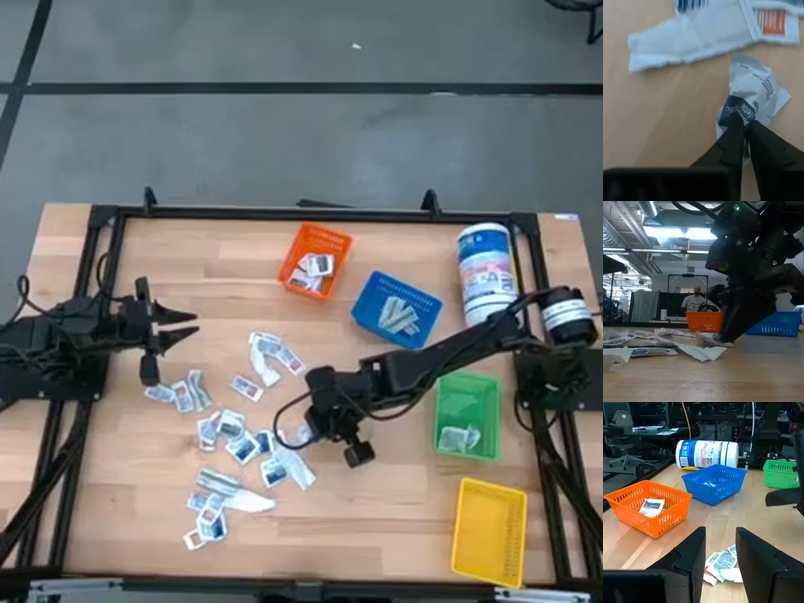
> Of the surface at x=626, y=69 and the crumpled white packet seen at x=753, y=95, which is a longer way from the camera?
The surface at x=626, y=69.
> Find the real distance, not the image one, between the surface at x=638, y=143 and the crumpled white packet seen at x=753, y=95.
~76 mm.
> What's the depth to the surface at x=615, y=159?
~116 mm.
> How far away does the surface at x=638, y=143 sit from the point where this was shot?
~116 mm.
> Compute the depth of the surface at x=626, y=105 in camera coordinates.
~122 mm.
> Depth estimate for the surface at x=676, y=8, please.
~126 mm.
